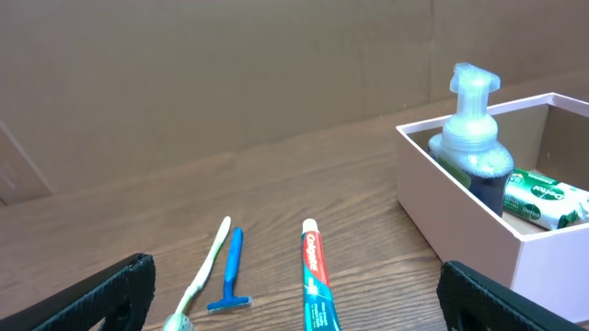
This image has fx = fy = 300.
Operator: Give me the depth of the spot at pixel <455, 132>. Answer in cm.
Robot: 25.8 cm from the camera.
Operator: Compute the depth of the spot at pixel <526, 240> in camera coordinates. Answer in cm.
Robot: Estimated at 17.2 cm.
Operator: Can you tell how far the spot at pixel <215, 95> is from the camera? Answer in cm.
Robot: I'd say 55.6 cm.
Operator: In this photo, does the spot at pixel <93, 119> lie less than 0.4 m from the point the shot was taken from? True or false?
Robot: False
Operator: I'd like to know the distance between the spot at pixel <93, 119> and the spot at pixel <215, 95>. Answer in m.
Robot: About 0.226 m, straight-line.
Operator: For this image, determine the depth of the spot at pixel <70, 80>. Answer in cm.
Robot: Somewhere near 50.5 cm.
